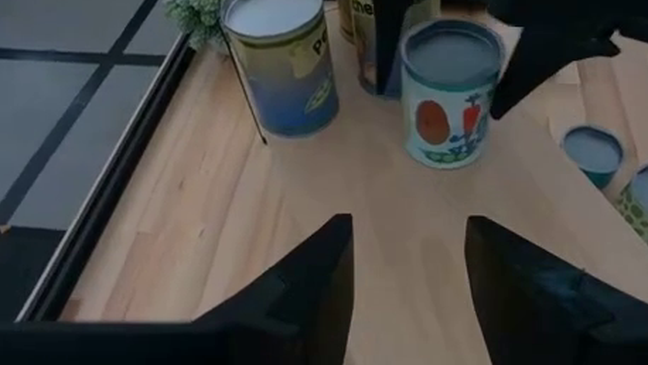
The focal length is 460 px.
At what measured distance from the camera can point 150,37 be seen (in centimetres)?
228.8

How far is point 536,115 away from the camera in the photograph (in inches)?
20.66

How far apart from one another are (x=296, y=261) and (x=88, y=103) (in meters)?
2.236

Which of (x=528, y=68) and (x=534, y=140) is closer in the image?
(x=528, y=68)

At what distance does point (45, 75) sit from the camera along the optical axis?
87.37 inches

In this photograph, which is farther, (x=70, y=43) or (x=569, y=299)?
(x=70, y=43)

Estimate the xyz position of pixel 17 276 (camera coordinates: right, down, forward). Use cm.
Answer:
(-95.5, 29.3, 156.3)

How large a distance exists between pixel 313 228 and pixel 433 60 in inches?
5.36

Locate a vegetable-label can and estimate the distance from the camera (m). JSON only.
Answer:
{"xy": [453, 94], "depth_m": 0.266}

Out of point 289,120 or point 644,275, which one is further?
point 289,120

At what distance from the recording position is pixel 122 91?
207.5cm

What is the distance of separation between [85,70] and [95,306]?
2032mm

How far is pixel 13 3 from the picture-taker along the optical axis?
8.636 feet

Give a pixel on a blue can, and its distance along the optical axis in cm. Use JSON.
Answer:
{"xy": [278, 55], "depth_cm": 29.3}

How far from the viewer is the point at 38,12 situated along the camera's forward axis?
8.377 feet

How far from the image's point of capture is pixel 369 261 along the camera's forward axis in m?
0.294

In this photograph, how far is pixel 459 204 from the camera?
1.010 feet

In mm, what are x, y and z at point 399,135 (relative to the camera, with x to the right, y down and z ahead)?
(59, -37, 349)

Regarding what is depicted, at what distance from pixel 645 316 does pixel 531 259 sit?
22mm
